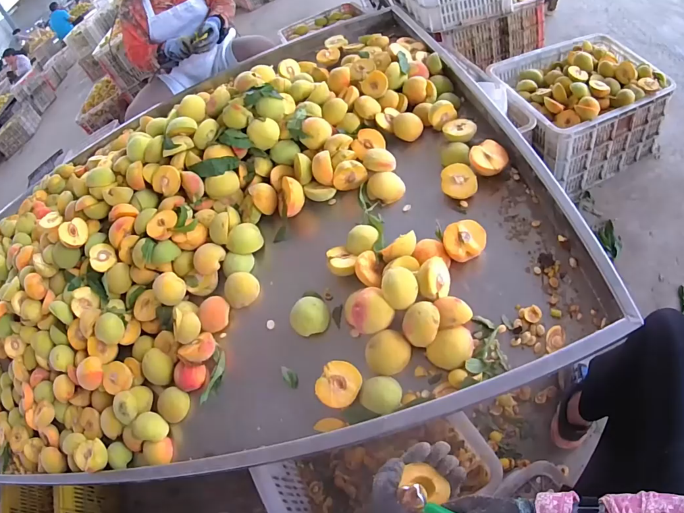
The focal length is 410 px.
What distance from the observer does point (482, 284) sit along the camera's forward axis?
0.579 meters

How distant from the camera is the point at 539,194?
2.025ft

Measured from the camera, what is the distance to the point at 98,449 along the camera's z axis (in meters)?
0.529

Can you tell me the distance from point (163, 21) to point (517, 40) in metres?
1.325

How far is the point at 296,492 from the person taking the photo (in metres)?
0.681

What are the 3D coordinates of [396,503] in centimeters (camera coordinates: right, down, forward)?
(5.3, 24.6, 34.9)

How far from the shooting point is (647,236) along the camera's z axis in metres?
0.928

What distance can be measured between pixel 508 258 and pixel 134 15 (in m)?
1.421

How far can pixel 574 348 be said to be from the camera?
0.424 meters

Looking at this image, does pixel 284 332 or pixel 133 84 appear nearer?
pixel 284 332

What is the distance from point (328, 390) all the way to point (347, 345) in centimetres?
8.9

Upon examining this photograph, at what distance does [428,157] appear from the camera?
0.753m

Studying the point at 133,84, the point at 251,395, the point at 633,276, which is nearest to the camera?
the point at 251,395

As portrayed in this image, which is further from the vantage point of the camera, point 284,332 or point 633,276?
point 633,276

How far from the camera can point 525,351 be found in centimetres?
49.7

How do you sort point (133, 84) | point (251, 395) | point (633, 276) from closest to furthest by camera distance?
point (251, 395) < point (633, 276) < point (133, 84)

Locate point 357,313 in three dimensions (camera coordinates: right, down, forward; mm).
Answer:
(21, 76, 537)

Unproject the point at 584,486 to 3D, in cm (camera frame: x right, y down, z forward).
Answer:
(33.5, 32.0, 42.1)

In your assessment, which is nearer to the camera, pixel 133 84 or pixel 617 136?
pixel 617 136

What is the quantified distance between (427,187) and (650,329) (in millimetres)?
446

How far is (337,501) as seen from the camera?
0.675m

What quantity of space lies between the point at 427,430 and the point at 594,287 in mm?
369

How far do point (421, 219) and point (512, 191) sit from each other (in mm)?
168
